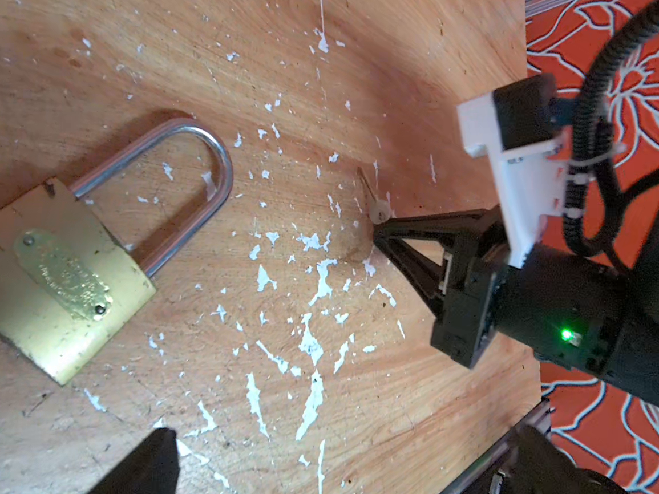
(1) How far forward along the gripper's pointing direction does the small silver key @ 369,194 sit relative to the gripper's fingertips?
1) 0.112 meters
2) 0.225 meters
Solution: 2)
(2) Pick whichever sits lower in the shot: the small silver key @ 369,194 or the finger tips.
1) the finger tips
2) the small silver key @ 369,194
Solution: 1)
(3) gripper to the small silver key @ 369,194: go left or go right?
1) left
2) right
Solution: 2)
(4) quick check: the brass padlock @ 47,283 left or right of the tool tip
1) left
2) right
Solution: 1)
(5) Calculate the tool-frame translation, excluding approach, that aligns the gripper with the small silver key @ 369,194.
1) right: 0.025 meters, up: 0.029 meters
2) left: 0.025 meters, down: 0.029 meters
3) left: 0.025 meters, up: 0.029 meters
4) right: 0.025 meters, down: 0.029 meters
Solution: 4)
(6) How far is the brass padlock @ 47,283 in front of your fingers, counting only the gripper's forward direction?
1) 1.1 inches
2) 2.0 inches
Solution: 2)
